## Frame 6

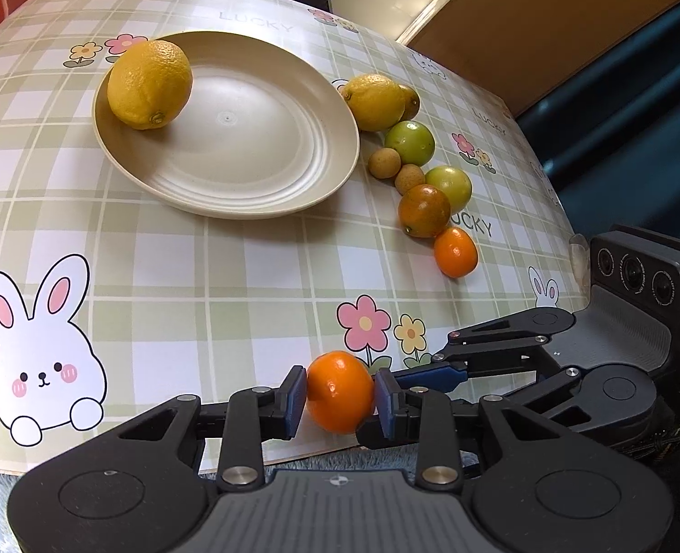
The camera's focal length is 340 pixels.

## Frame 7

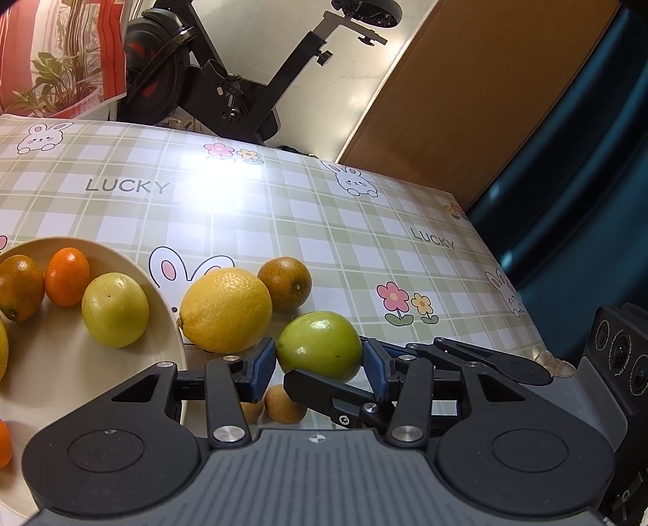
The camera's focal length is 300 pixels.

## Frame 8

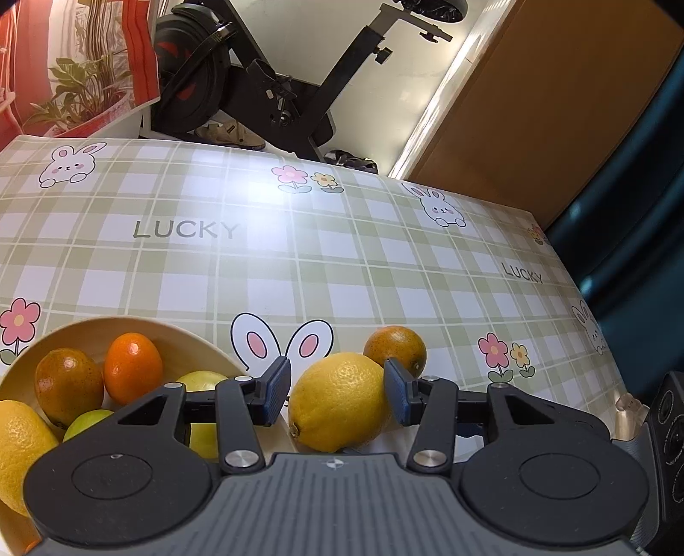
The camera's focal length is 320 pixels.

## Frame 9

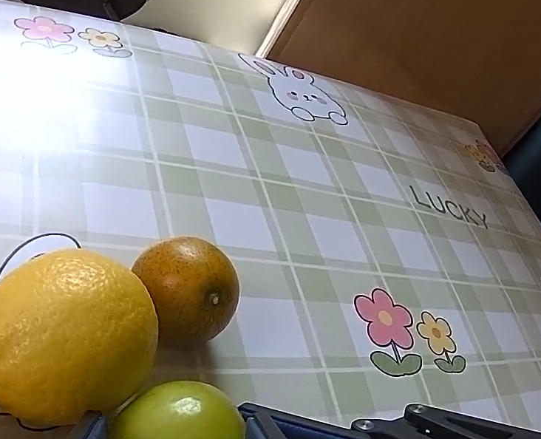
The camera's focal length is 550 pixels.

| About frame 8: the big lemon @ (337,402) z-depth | 6 inches |
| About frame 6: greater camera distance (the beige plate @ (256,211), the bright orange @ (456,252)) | The bright orange |
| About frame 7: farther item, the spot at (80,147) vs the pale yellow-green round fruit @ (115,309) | The spot at (80,147) |
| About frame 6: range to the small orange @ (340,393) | 6 inches |
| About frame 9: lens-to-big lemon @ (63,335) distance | 6 inches |
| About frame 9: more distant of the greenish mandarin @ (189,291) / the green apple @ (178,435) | The greenish mandarin |
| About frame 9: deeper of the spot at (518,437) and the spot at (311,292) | The spot at (311,292) |
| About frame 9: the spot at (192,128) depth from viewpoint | 13 inches |
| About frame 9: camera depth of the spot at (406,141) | 19 inches |
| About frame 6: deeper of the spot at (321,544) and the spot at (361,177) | The spot at (361,177) |
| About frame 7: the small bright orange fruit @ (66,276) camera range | 6 inches |
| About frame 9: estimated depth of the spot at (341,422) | 9 inches |
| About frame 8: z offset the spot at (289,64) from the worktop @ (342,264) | 27 inches |
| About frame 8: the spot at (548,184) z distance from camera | 20 inches |
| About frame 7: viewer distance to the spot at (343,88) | 40 inches |
